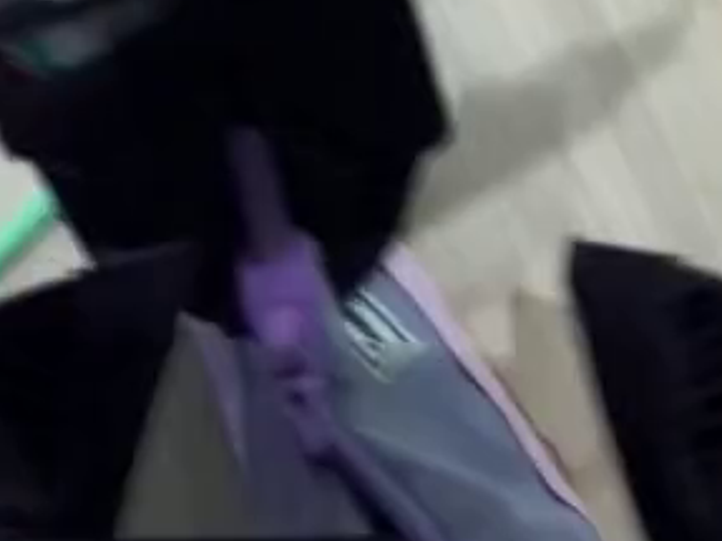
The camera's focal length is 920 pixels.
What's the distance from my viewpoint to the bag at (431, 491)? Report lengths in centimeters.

approx. 22.5 cm

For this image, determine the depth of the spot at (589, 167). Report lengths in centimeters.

approx. 32.2 cm

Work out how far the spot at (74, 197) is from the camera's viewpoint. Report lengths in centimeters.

approx. 18.8 cm

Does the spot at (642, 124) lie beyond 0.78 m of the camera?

no

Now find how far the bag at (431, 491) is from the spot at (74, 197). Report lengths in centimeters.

approx. 10.8 cm

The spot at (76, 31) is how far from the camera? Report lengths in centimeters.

approx. 15.7 cm

